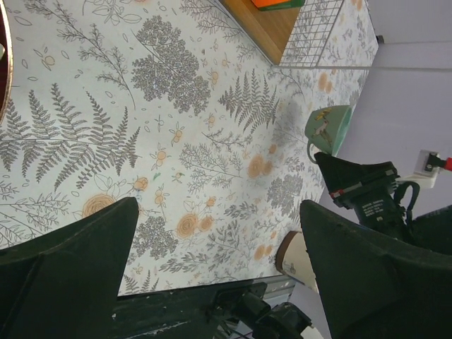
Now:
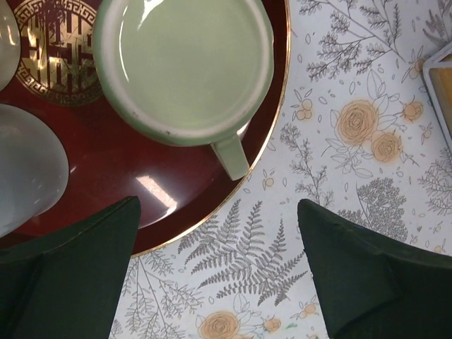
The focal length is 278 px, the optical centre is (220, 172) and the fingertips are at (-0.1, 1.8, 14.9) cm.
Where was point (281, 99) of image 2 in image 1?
out of view
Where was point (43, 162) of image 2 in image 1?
out of view
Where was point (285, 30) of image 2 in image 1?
out of view
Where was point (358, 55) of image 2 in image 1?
out of view
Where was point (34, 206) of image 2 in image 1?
out of view
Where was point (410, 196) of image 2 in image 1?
[182, 26]
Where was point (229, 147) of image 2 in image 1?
out of view
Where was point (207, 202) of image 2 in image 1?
out of view
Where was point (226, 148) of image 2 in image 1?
out of view
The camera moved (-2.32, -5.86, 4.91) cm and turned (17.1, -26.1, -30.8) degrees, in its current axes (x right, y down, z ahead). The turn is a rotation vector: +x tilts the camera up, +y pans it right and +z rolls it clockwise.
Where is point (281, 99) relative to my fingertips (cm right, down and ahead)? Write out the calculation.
In image 1: out of view, so can't triangulate
Depth ≈ 19.3 cm
Right of the camera = (x - centre x) * depth / focal length = (281 - 220) * 19.3 / 278 = 4.2 cm
Down from the camera = (y - centre y) * depth / focal length = (99 - 172) * 19.3 / 278 = -5.1 cm
From the fingertips = (right, down, depth) - fingertips = (4.2, -5.1, 19.3) - (-0.1, 1.8, 14.9) = (4.3, -6.9, 4.4) cm
Between the fingers? no
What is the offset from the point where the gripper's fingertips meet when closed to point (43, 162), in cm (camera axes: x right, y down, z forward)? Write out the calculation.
In image 1: out of view, so can't triangulate
Depth ≈ 18.1 cm
Right of the camera ≈ -11.7 cm
Down from the camera ≈ -0.7 cm
From the fingertips = (right, down, depth) - fingertips = (-11.7, -0.7, 18.1) - (-0.1, 1.8, 14.9) = (-11.6, -2.5, 3.2) cm
Between the fingers? no
